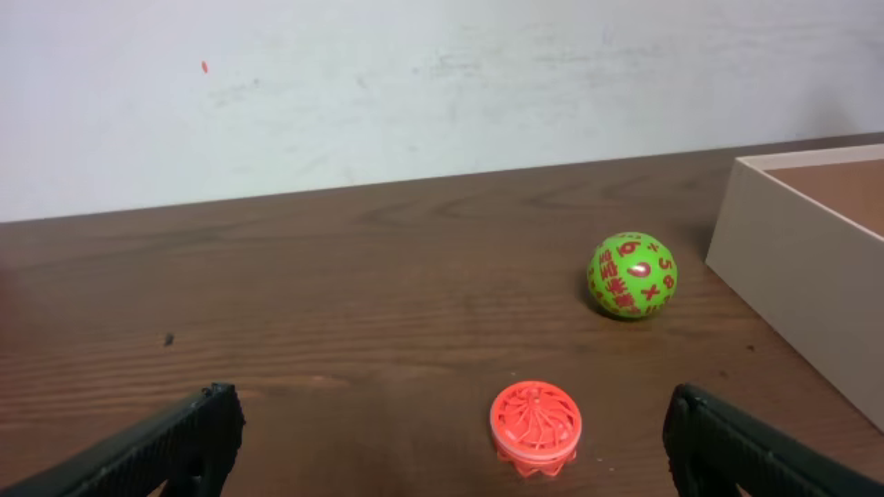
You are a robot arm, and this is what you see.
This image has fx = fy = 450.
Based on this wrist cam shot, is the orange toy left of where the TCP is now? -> no
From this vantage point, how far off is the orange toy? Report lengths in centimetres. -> 26.0
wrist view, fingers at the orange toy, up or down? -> down
